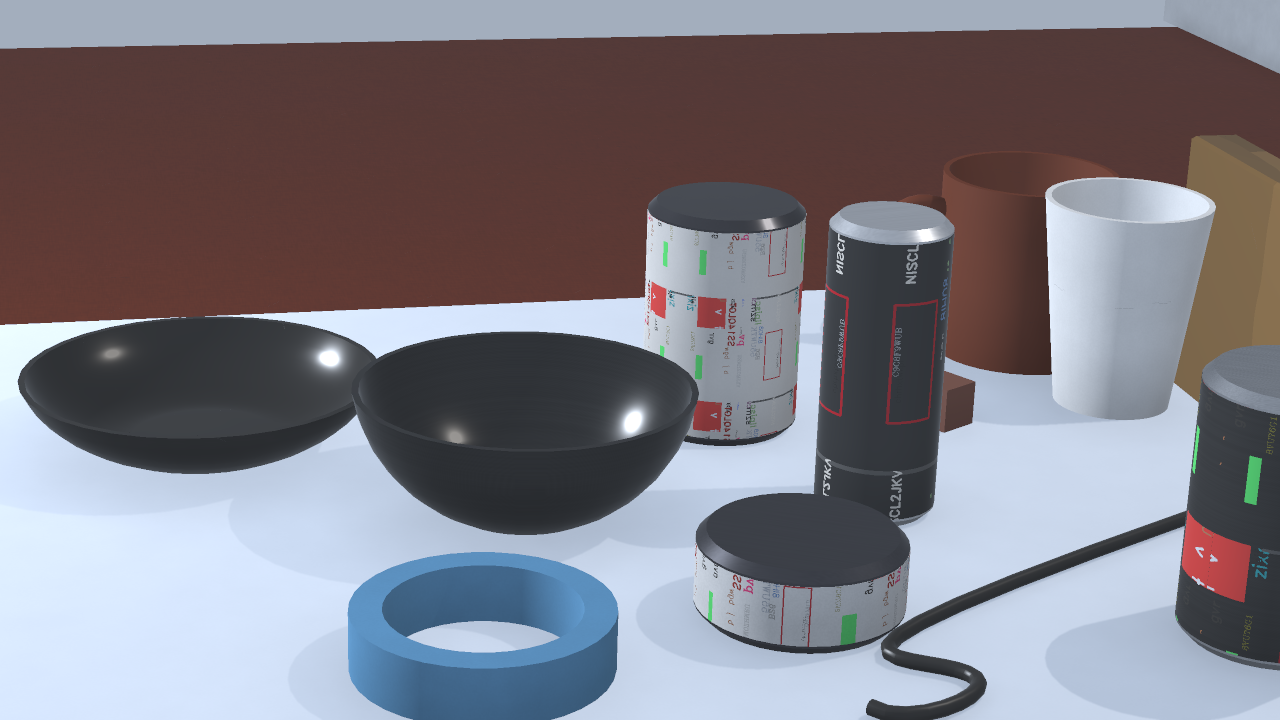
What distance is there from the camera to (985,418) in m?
1.189

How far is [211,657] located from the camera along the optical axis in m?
0.923

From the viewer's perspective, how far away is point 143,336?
1180 millimetres

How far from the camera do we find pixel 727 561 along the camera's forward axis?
940 millimetres

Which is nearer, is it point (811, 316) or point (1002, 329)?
point (1002, 329)

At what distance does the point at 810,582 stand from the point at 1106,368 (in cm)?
31.2

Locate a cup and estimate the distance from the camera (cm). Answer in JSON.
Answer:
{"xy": [1121, 290], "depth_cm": 116.2}

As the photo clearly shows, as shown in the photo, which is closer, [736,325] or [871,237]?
[871,237]

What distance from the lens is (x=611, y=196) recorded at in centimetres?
444.0

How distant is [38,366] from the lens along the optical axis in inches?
44.33

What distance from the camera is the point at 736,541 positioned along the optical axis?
953mm

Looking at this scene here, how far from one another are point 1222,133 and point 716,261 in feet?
13.485

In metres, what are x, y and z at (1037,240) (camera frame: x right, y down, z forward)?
(0.200, -0.060, 1.226)

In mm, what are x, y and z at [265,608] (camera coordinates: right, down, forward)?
(-148, 98, 964)

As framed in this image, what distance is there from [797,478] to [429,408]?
170 mm

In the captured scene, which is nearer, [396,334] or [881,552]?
[881,552]

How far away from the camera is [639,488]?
1027mm

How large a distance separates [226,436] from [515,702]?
233 millimetres
